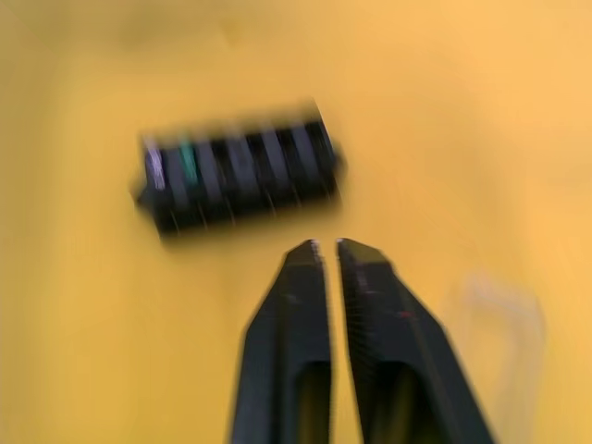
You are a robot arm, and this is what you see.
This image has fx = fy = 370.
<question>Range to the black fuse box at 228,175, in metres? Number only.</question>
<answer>0.163</answer>
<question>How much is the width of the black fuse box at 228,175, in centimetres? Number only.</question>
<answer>4.1</answer>
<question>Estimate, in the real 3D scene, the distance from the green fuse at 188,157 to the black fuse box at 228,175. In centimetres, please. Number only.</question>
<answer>2.0</answer>
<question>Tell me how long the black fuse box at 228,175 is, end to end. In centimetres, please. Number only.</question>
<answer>8.9</answer>
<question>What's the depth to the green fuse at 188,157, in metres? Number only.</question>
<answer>0.162</answer>
